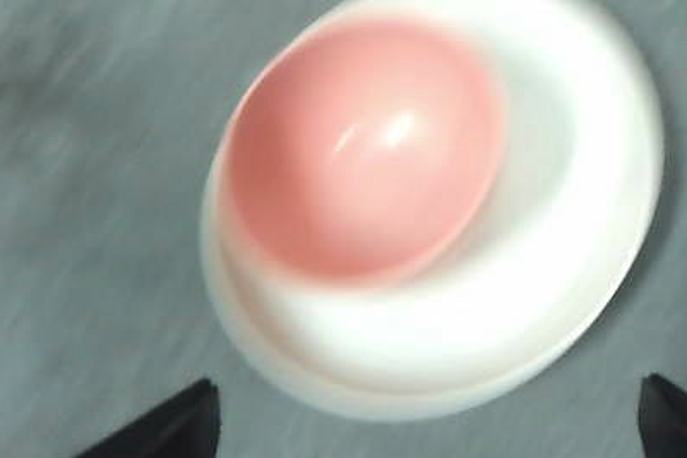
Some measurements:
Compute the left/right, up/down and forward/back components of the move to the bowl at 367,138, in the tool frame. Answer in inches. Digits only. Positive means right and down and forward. -1.2, 1.2, 10.5
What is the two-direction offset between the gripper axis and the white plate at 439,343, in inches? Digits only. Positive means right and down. 0.2, 3.8
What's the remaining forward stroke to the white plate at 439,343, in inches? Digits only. 7.2
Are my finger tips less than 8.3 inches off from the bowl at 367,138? no
